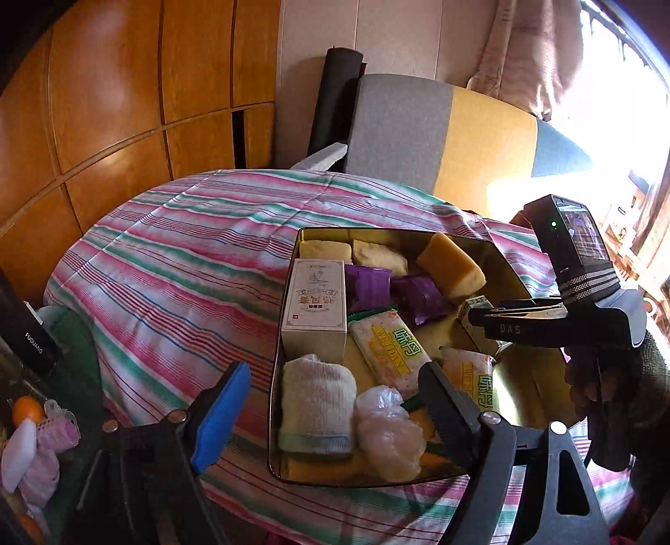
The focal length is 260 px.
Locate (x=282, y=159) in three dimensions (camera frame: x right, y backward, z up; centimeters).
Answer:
(-29.0, -131.7, 77.2)

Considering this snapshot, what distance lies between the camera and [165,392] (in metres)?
0.194

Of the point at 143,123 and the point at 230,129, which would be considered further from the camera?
the point at 230,129

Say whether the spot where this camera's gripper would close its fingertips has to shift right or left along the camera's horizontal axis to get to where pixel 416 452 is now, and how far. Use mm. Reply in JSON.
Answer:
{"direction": "right", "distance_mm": 54}

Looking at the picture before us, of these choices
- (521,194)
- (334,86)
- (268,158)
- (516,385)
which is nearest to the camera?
(516,385)

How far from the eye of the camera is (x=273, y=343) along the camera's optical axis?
9.85 inches

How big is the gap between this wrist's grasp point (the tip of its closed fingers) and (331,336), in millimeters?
70

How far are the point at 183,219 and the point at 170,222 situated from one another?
1.08 inches

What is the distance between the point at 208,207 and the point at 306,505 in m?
0.517

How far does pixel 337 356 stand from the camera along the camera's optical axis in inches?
8.55

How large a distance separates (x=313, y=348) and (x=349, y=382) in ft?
0.146

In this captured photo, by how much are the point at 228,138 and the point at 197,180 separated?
1.645ft

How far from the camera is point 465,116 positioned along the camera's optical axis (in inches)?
28.17

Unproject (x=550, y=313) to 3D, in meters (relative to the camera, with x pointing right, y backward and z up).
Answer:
(0.149, -0.129, -0.014)

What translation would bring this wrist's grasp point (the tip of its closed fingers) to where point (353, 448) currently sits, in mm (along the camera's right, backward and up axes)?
(14, -22, -71)

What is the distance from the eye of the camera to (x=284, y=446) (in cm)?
15.3

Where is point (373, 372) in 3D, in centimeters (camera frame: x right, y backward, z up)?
(3.7, -23.0, -7.4)

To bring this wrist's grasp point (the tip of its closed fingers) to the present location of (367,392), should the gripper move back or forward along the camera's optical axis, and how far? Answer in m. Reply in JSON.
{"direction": "forward", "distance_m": 0.047}

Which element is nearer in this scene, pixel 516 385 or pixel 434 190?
pixel 516 385

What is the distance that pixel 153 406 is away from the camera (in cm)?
18.2

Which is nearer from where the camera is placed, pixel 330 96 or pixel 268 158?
pixel 330 96

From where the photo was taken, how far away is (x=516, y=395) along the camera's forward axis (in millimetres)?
210

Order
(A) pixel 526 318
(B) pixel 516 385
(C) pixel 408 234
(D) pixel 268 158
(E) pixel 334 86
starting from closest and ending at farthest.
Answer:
(A) pixel 526 318 < (B) pixel 516 385 < (C) pixel 408 234 < (E) pixel 334 86 < (D) pixel 268 158

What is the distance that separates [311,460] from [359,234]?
260 mm

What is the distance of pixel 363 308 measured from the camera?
262 mm

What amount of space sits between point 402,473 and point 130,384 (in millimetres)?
260

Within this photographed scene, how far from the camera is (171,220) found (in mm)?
425
